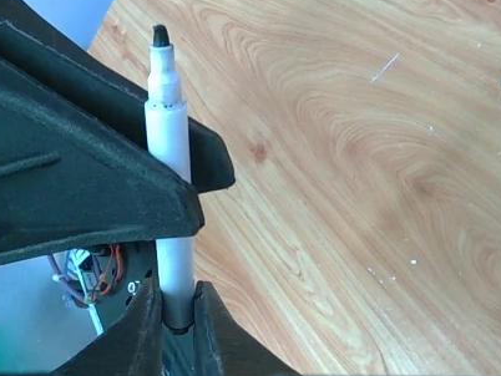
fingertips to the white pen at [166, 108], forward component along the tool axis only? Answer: 0.7 cm.
